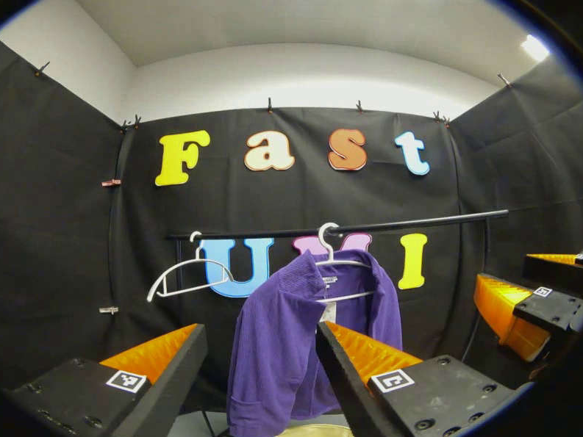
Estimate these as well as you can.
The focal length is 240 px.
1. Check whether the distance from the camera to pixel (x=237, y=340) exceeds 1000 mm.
No.
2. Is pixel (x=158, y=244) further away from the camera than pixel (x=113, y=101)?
No.
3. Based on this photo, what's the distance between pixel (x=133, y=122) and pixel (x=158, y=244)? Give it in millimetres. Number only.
889
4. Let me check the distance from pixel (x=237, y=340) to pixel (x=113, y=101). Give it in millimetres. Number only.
2067
